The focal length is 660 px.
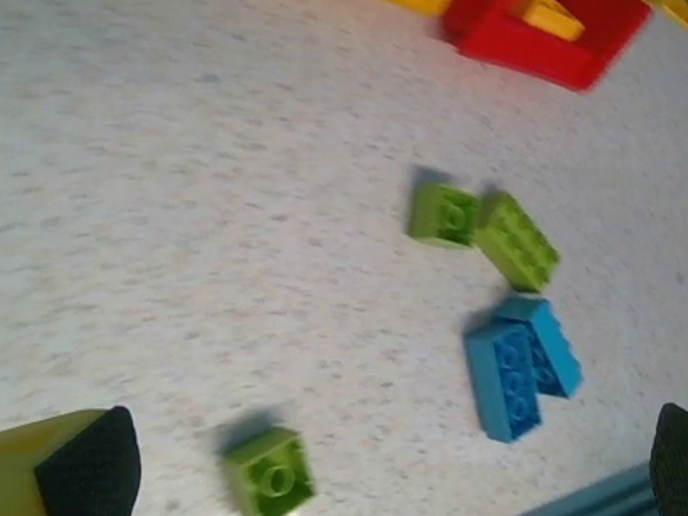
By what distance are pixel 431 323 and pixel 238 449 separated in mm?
133

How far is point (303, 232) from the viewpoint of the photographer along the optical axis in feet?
1.100

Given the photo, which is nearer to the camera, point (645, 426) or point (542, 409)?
point (542, 409)

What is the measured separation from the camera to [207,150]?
30.6cm

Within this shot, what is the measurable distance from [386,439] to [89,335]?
16.7 centimetres

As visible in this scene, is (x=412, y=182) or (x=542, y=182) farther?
(x=542, y=182)

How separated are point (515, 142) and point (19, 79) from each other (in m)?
0.295

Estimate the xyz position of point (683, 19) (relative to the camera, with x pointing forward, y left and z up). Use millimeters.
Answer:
(231, -128, 90)

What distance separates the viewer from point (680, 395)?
1.763 ft

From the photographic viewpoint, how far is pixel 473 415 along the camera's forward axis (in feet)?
1.312

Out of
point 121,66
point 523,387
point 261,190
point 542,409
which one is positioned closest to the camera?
point 121,66

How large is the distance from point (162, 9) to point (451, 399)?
26.3 centimetres

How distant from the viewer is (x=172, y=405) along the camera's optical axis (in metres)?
0.297

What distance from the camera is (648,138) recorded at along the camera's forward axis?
0.522m

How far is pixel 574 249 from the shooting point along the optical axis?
0.461 m

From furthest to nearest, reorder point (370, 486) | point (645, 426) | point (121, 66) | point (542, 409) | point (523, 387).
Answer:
point (645, 426), point (542, 409), point (523, 387), point (370, 486), point (121, 66)

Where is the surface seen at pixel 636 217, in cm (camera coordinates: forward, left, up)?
(50.7, -23.4, 3.2)

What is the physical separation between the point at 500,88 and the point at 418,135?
8.3cm

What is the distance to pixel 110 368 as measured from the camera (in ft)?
0.926

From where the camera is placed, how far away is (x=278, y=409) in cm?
32.7

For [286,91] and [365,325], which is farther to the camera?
[365,325]

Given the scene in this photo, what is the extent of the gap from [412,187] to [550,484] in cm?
22.5

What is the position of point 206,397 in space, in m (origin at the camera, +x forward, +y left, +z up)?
(0.306, 0.062, -0.062)
